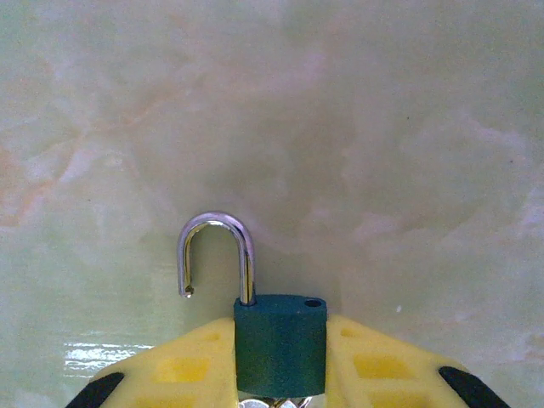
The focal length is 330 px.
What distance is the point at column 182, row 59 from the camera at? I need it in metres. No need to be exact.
About 0.09 m from the camera.
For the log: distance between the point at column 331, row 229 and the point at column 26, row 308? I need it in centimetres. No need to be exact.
About 9 cm, straight-line.
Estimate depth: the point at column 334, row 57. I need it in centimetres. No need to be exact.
8 cm.
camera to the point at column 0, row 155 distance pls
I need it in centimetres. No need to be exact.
Estimated at 9 cm.
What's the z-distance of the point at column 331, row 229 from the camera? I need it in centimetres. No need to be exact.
Around 9 cm.
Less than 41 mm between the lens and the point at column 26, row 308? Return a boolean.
False
